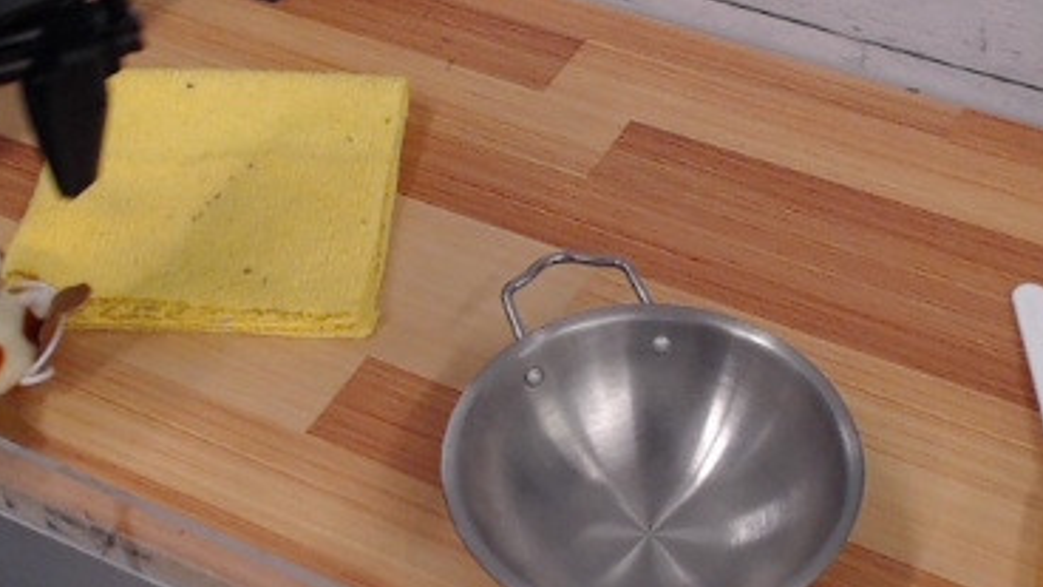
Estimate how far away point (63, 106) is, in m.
0.412
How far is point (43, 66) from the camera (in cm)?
40.3
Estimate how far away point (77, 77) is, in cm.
40.7
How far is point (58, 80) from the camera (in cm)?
40.5
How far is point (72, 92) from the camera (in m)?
0.410
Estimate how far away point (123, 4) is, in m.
0.415
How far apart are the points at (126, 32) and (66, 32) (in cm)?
1.6
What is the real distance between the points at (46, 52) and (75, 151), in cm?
3.0
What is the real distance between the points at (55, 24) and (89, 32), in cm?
0.8
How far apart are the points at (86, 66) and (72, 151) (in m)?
0.029
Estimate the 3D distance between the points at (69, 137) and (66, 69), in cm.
2.3
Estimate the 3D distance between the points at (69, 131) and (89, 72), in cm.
2.0
